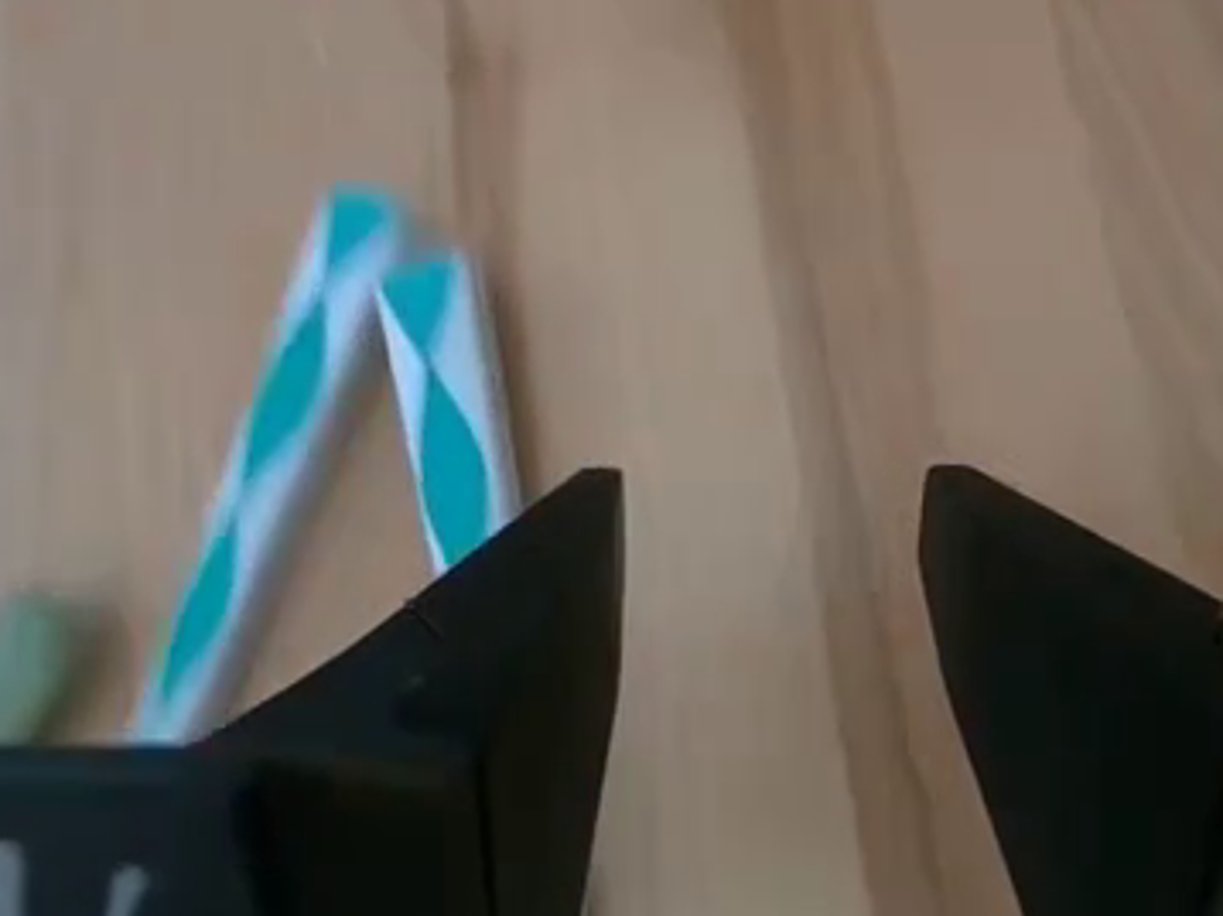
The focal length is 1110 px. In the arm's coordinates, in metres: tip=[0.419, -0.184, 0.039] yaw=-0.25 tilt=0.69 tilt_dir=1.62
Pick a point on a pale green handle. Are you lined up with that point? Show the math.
Pale green handle: at (1, 675)
Spot straight below the gripper: (822, 574)
Error right in the image: about -0.131 m
Error up in the image: about -0.014 m
Image right, in the arm's axes = (cos(yaw), sin(yaw)) = (cos(-0.25), sin(-0.25)) = (0.969, -0.247)
Image up, in the arm's axes = (-sin(yaw), cos(yaw)) = (0.247, 0.969)
Move = error right * image right + error up * image up = -0.131 * (0.969, -0.247) + (-0.014) * (0.247, 0.969) = (-0.130, 0.019) m
New position = tip + move = (0.419, -0.184) + (-0.130, 0.019) = (0.289, -0.165) m
Distance to move = sqrt((-0.130)^2 + 0.019^2) = 0.131 m
Lined up (within 0.02 m)? 0.131 >= 0.02, so no
